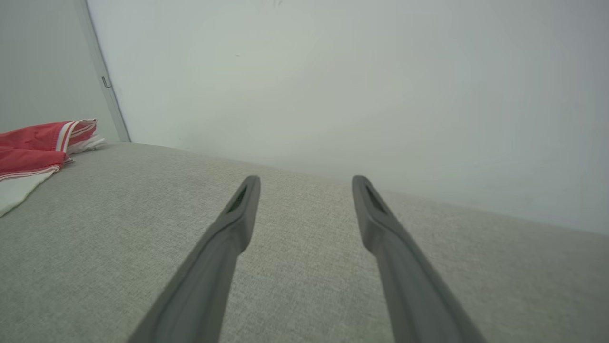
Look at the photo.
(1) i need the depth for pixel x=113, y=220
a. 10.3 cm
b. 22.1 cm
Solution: b
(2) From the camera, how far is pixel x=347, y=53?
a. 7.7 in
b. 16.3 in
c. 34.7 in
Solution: b
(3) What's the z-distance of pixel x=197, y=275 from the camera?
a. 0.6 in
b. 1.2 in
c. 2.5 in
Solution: c
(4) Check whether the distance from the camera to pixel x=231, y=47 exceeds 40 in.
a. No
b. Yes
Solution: a
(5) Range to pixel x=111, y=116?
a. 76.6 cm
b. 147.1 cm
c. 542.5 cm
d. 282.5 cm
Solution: a
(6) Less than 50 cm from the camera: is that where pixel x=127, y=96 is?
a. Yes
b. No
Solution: b
